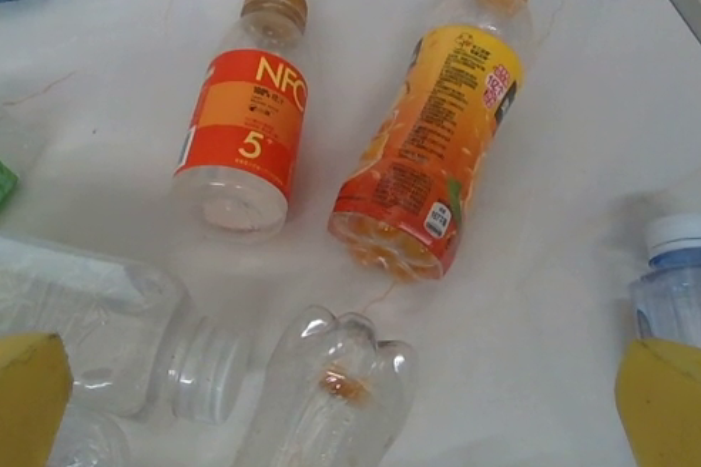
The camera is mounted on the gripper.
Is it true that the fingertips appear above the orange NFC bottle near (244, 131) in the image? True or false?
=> False.
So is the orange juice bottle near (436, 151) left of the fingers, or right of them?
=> right
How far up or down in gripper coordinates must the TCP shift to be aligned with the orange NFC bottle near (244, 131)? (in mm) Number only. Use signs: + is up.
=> -34
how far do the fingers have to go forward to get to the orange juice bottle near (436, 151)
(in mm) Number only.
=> 169
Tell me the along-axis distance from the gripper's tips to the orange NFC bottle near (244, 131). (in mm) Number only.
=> 177
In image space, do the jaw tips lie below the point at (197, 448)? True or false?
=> False.
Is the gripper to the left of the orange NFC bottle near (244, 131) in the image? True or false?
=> False.
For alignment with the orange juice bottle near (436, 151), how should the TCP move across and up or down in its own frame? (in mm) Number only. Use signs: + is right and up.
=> [45, -40]
